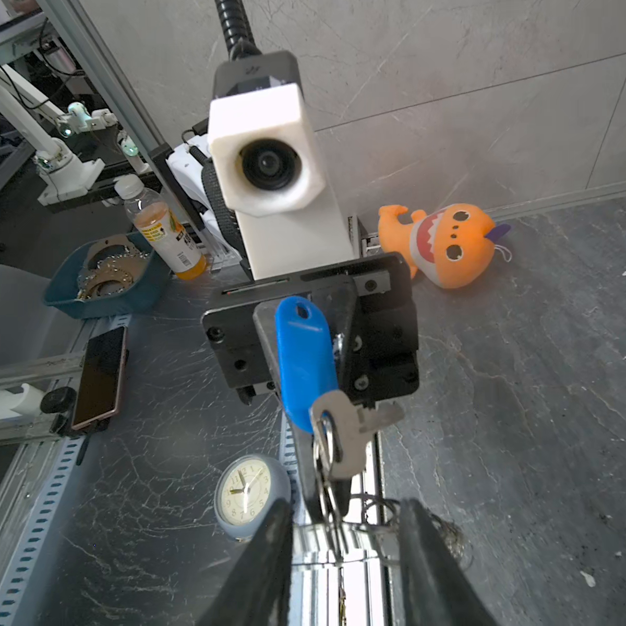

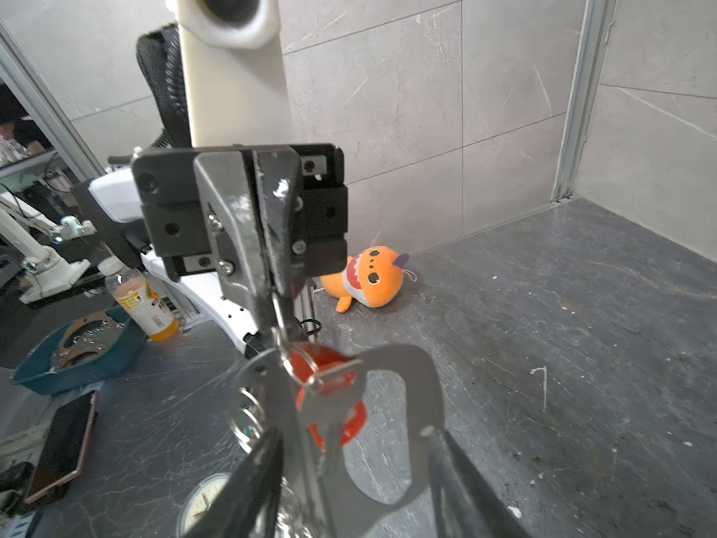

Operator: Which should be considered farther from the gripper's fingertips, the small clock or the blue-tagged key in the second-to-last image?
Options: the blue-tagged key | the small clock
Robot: the small clock
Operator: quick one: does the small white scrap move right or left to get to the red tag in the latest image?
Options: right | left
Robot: left
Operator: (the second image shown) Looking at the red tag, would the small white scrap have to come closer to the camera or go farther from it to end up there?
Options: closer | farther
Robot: closer
